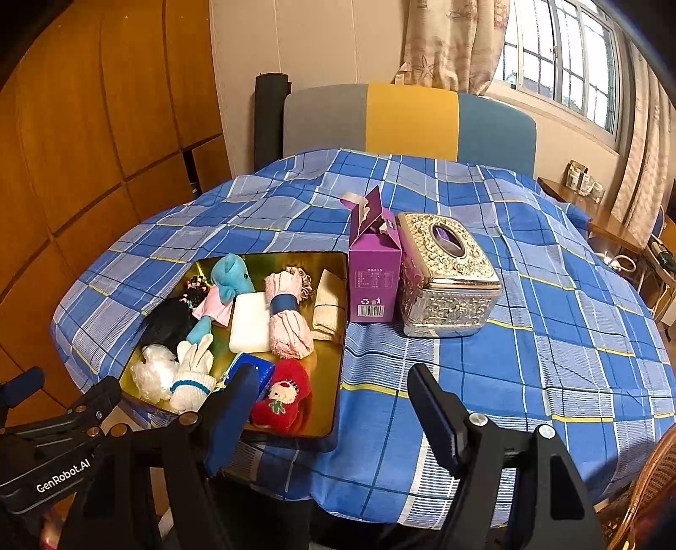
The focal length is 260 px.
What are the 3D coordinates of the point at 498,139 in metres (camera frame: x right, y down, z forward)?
(0.685, -0.641, 0.760)

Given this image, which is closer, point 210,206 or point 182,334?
point 182,334

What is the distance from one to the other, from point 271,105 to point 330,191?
2.451ft

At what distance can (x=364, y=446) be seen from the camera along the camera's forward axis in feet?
0.759

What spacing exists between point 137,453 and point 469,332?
0.365 metres

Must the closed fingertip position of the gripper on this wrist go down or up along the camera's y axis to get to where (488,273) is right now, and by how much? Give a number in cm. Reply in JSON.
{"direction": "up", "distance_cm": 6.3}

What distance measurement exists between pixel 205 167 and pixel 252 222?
904 millimetres

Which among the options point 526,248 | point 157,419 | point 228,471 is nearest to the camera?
point 228,471

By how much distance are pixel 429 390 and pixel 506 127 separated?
3.911 feet

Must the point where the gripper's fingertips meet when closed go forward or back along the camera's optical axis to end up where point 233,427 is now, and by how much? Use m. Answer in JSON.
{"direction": "back", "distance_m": 0.052}

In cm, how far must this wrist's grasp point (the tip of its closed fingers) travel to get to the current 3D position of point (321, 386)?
17.2

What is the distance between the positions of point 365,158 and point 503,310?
64.8cm

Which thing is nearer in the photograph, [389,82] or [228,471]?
[228,471]

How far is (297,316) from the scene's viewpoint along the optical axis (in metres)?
0.315

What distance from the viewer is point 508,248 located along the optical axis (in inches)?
19.28

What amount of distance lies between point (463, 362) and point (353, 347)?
0.147 meters

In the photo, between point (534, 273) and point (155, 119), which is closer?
point (534, 273)

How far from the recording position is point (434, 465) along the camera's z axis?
0.208 meters

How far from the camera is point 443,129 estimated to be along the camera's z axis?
0.811 meters

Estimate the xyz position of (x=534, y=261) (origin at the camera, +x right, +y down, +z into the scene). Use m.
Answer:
(0.469, -0.079, 0.463)

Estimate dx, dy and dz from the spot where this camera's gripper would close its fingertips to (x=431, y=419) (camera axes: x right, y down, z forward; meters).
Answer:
(0.035, 0.009, -0.047)

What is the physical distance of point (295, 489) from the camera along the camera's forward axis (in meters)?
0.211

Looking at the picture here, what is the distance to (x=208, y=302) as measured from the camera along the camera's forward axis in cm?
34.6

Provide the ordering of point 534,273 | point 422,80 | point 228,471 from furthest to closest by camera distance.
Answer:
point 422,80
point 534,273
point 228,471

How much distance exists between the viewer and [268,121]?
1028 mm

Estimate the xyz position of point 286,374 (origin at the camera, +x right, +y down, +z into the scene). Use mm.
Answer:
(-50, 85, 267)

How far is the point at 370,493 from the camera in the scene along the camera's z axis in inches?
7.83
